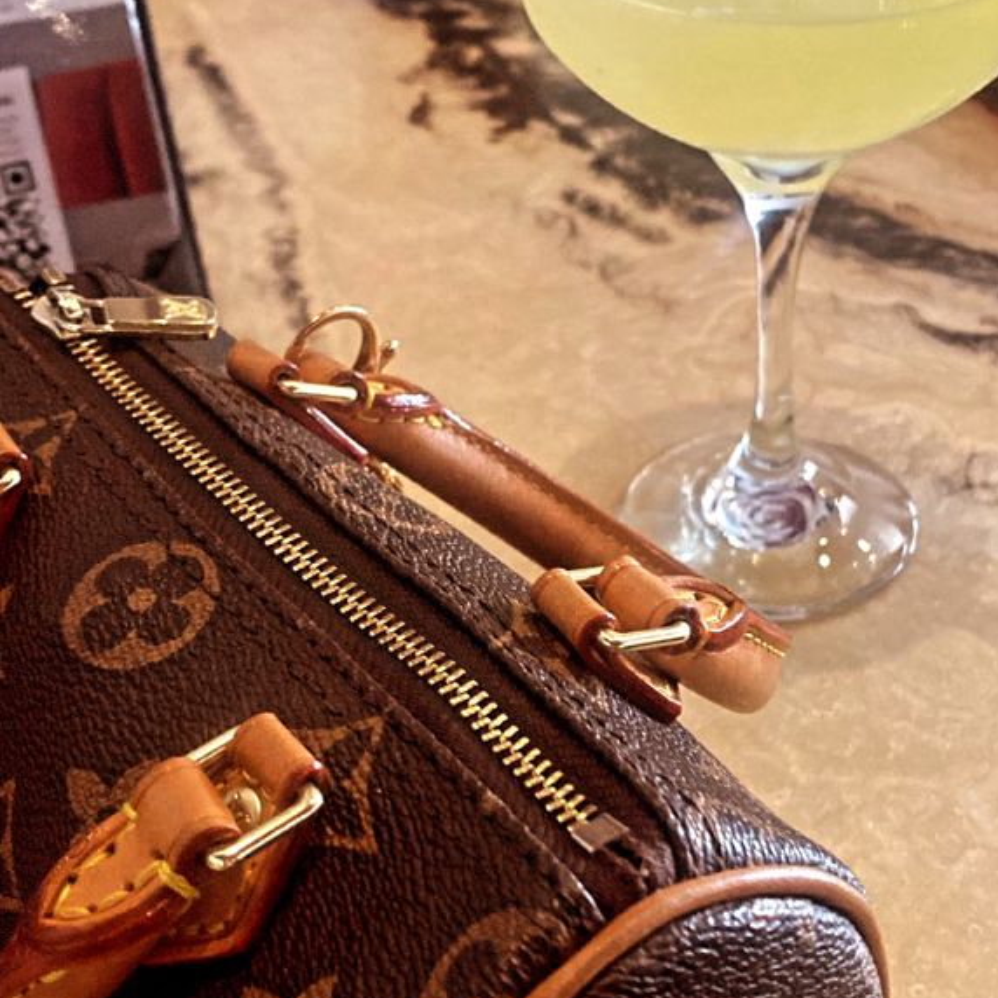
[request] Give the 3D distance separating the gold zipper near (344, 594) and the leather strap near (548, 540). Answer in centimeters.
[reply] About 8.0 centimeters.
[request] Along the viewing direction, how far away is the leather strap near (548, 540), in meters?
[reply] About 0.456 meters.
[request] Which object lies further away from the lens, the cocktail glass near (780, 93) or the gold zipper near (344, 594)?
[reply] The cocktail glass.
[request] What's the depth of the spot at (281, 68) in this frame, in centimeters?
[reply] About 74.7 centimeters.
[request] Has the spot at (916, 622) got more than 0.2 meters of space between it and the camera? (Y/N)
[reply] Y.
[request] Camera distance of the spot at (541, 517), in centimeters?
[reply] About 45.8 centimeters.
